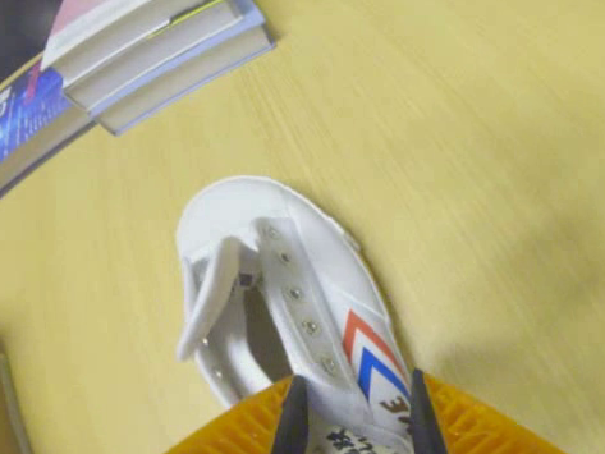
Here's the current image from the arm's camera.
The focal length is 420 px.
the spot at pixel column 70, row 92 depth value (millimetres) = 303
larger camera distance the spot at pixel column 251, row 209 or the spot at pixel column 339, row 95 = spot at pixel column 339, row 95
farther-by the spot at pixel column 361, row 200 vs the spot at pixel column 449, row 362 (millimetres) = 54
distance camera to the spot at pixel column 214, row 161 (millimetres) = 297
